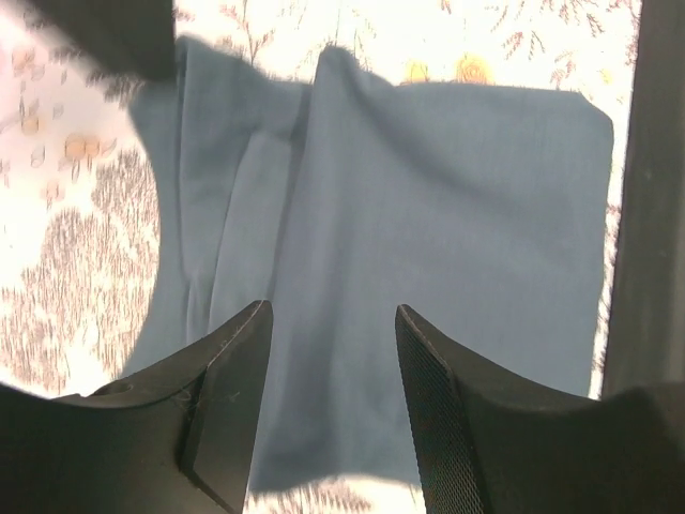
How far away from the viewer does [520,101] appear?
0.647ft

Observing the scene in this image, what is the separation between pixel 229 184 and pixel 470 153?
123mm

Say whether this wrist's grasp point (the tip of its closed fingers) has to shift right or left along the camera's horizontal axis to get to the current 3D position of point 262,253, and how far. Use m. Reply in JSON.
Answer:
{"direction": "left", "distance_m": 0.033}

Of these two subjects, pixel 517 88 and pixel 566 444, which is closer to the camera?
pixel 566 444

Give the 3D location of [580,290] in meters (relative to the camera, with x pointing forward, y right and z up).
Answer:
(0.199, 0.118, -0.014)

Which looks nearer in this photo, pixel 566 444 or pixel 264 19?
pixel 566 444

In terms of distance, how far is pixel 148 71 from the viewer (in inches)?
4.56

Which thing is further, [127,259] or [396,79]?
[396,79]

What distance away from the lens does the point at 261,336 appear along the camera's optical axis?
0.439ft

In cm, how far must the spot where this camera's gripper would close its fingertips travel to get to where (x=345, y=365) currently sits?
6.0

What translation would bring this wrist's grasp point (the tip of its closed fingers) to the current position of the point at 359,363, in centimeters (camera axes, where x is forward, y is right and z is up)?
(5.3, 1.3, -3.1)

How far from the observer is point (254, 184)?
21.6 centimetres

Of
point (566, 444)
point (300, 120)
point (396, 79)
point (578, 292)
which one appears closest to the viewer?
point (566, 444)

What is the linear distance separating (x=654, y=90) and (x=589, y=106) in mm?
139

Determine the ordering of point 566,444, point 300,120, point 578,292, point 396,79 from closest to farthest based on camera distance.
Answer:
point 566,444 < point 578,292 < point 300,120 < point 396,79

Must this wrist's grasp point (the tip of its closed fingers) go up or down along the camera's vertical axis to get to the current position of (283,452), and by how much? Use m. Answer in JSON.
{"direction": "down", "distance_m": 0.068}

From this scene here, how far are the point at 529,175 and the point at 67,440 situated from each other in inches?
8.15

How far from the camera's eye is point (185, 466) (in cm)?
6.9

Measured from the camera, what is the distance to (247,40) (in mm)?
233

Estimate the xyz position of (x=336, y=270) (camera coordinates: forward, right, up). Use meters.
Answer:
(0.203, 0.001, -0.005)

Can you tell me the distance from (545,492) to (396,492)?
21.1cm

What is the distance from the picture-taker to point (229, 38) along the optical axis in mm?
231

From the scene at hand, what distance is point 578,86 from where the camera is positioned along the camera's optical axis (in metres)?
0.274

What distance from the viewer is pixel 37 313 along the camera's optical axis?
8.04 inches

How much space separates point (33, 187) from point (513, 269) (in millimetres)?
240

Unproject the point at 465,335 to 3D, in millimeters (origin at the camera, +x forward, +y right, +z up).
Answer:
(203, 63, -36)

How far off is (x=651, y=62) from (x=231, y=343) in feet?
1.130
